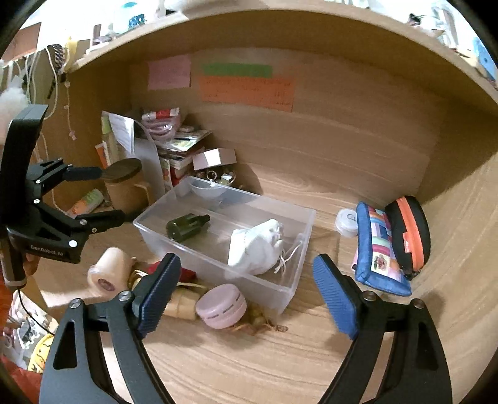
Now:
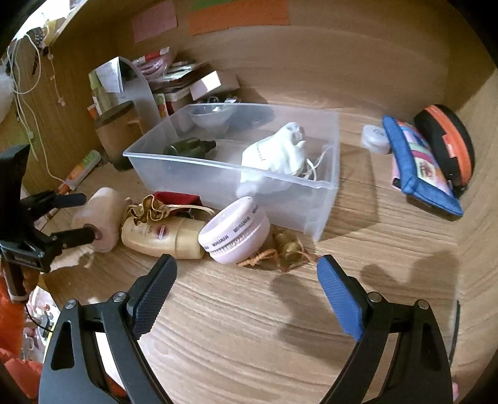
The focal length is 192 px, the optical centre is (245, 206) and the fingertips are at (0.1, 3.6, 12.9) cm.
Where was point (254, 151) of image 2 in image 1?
[241, 243]
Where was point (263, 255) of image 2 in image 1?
[240, 327]
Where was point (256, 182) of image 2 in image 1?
[239, 272]
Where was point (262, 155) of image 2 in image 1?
[247, 250]
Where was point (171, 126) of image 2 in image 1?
[174, 196]
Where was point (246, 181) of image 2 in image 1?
[232, 270]
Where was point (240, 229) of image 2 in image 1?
[226, 311]
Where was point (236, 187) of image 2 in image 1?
[225, 272]
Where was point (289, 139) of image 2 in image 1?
[269, 241]
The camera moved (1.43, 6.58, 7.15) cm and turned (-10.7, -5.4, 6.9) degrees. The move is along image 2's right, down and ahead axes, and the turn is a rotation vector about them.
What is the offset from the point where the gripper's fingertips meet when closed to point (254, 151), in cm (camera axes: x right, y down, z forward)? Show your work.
Match in image 1: (241, 243)
Lens distortion: small
Without the rotation = (241, 243) rotated by (10.7, 5.4, -6.9) degrees = (261, 206)
Parallax in y = 206 − 151 = 55 px
Pixels from centre = 206 − 206 = 0 px
Depth = (focal length × move down − pixels from centre × move ahead) / parallax = (192 × 6.58 − 0 × 7.15) / 55 = (1263.36 − 0) / 55 = 1263.36 / 55 = 23.0 cm
Right of the camera ≈ 1.1 cm
Down from the camera ≈ -6.8 cm
Offset = (right, down, depth) − fingertips = (1.1, -6.8, 23.0) − (0.1, 3.6, 12.9) = (1.0, -10.4, 10.1) cm
Between the fingers? no
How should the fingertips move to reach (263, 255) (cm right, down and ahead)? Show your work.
Match in image 1: (240, 327)
Lens distortion: too large to triangulate
Depth ≈ 15.0 cm
Right of the camera = (x − centre x) × depth / focal length = (263 − 245) × 15.0 / 192 = 1.4 cm
Down from the camera = (y − centre y) × depth / focal length = (255 − 206) × 15.0 / 192 = 3.8 cm
Offset = (right, down, depth) − fingertips = (1.4, 3.8, 15.0) − (0.1, 3.6, 12.9) = (1.3, 0.2, 2.1) cm
Between the fingers? no
